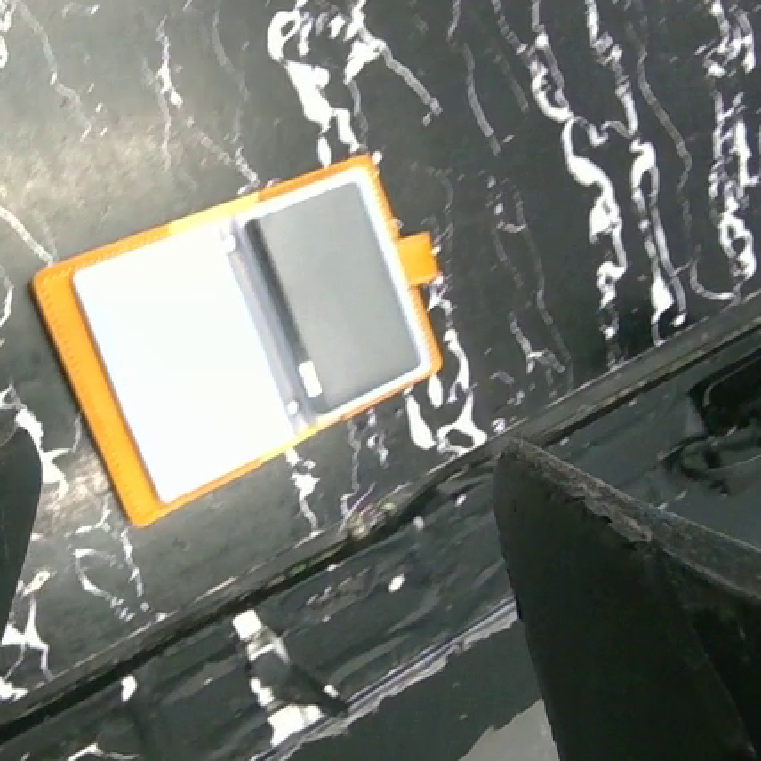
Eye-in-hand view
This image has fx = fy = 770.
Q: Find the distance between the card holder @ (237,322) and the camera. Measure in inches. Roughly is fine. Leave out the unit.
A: 12
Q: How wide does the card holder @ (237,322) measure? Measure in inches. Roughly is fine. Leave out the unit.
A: 4
